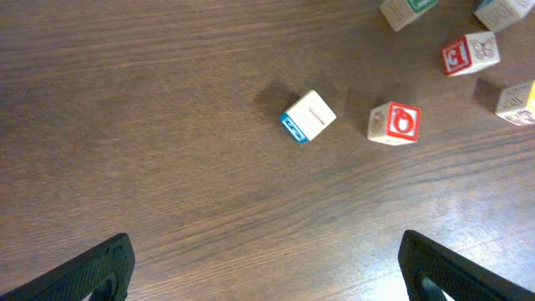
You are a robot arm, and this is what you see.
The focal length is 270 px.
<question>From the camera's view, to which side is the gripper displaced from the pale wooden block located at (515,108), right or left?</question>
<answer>left</answer>
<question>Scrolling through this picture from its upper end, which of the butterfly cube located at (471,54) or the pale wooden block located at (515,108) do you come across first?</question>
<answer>the butterfly cube</answer>
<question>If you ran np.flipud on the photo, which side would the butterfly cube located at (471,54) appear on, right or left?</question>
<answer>right</answer>
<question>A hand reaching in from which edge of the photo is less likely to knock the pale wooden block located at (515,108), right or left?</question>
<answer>left</answer>
